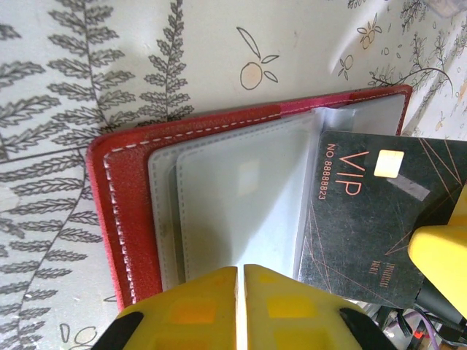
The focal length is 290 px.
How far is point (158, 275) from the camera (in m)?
0.079
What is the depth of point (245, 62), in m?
0.080
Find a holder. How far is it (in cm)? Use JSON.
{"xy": [120, 219], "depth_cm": 6.6}
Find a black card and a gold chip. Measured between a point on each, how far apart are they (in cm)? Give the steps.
Black card: pixel (379, 219), depth ≈ 11.1 cm
Gold chip: pixel (388, 162), depth ≈ 10.3 cm
Gap across the image ≈ 2.2 cm
Depth gap = 11.1 - 10.3 = 0.8 cm
Straight-line distance = √(gap across the image² + depth gap²) = √(2.2² + 0.8²) = 2.3 cm
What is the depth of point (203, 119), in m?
0.074
